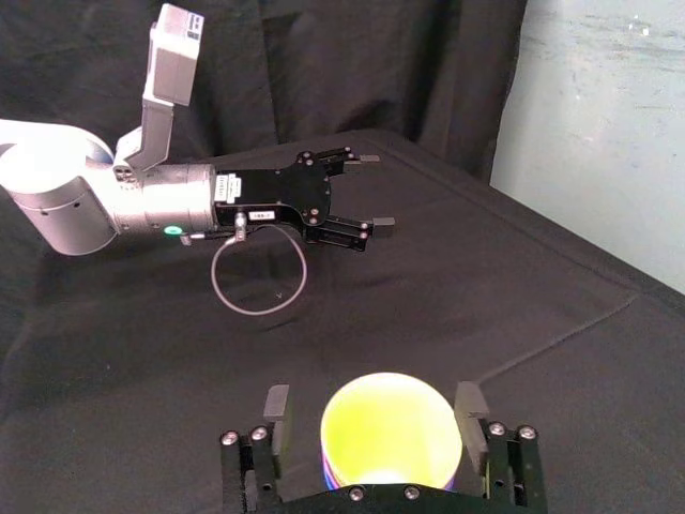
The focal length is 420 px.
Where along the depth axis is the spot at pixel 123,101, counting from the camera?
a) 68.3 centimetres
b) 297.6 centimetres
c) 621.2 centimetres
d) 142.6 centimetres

a) 68.3 centimetres

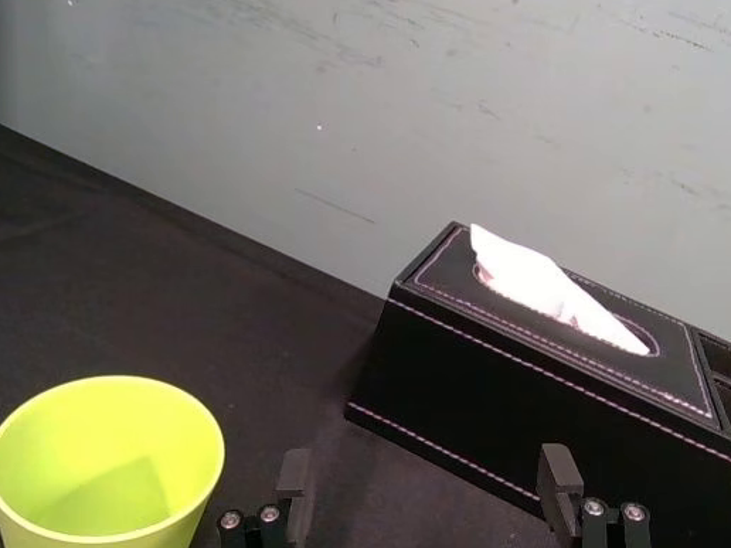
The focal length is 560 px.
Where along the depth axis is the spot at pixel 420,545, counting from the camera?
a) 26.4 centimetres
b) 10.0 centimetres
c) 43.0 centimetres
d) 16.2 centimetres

a) 26.4 centimetres

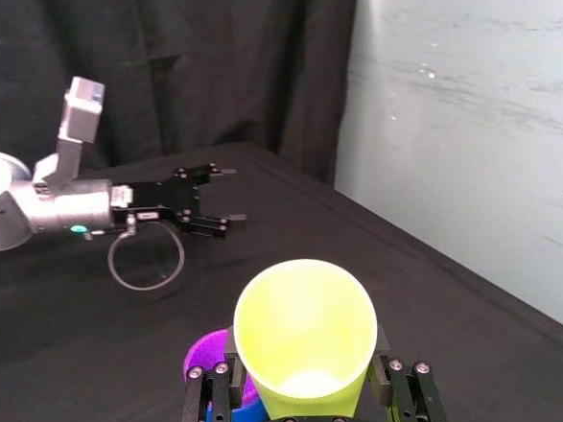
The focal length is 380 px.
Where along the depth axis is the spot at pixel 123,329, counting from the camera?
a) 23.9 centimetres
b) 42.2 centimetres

b) 42.2 centimetres

